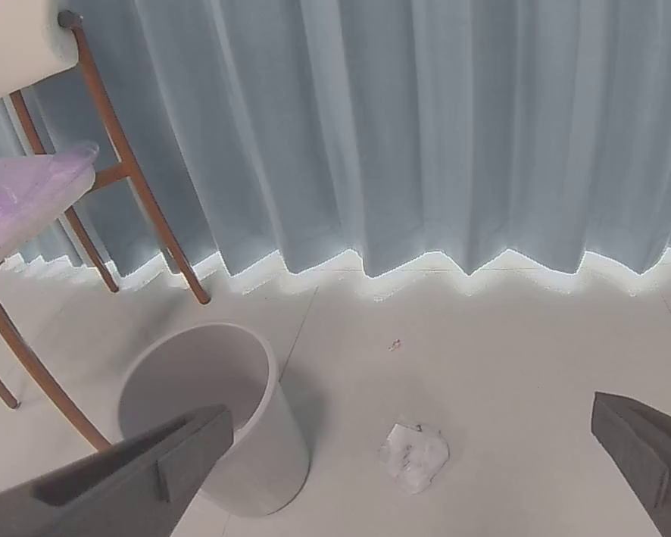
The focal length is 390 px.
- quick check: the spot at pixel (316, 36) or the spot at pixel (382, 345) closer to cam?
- the spot at pixel (316, 36)
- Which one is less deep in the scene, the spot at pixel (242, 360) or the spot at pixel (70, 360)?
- the spot at pixel (242, 360)
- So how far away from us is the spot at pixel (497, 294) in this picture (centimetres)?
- 81.3cm
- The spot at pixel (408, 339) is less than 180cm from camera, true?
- yes
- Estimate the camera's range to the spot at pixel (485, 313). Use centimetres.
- 78.0cm
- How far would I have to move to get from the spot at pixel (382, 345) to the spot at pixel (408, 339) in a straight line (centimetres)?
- 5.3cm
